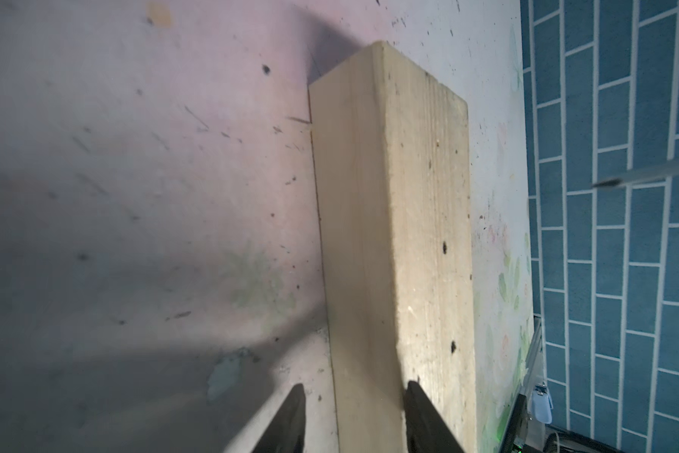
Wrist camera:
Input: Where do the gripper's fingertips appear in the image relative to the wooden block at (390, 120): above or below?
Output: below
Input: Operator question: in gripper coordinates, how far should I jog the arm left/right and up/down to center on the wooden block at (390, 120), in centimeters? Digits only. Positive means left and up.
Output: (-1.2, 8.3)
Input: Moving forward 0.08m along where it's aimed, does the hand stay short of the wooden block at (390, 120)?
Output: no
